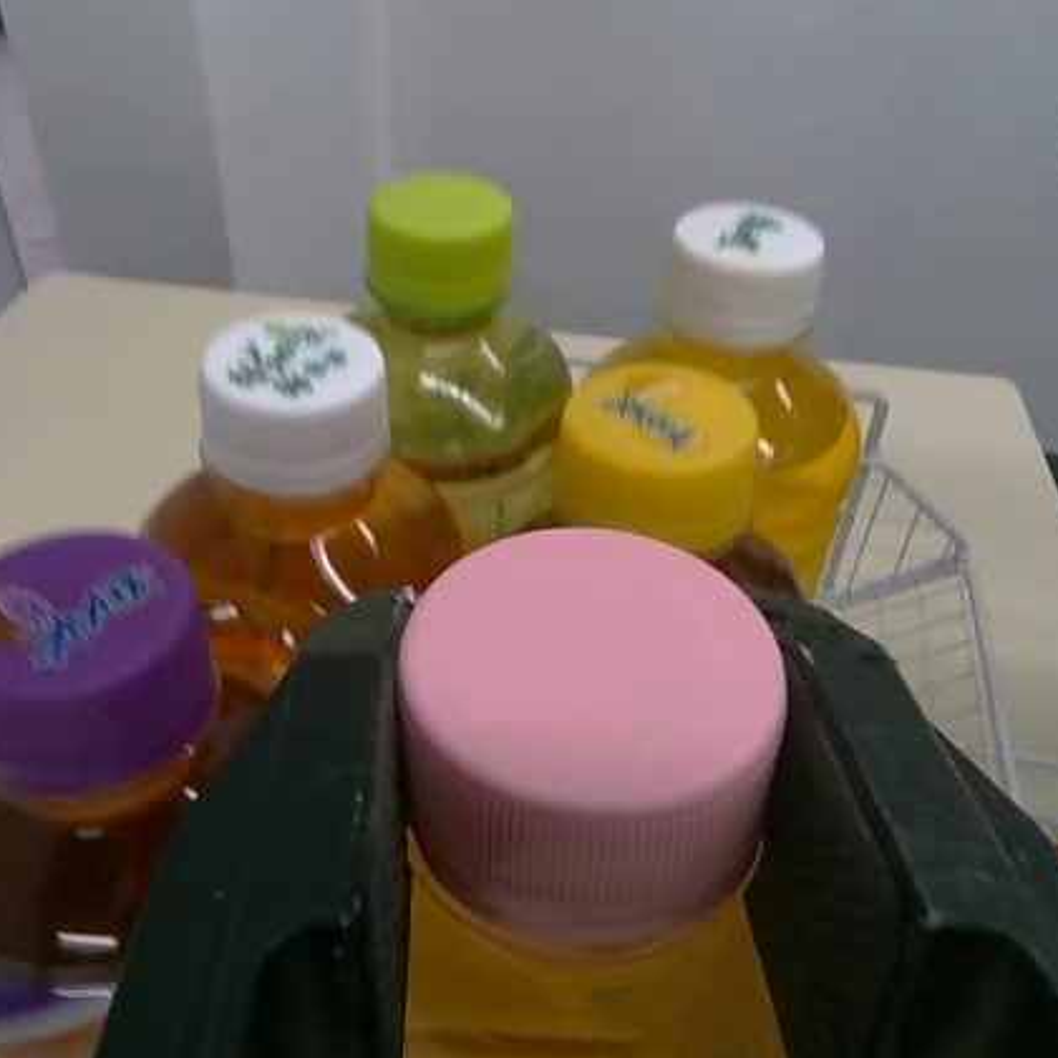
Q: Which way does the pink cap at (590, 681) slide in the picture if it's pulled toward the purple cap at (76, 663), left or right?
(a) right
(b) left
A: b
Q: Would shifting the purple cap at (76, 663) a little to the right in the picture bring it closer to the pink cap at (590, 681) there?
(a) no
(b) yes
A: b
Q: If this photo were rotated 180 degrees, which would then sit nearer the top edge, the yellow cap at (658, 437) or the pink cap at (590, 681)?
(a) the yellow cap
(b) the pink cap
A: b
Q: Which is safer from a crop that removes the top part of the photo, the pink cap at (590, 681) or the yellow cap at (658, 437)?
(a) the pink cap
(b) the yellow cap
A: a
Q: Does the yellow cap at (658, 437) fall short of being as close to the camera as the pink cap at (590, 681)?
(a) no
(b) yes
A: b
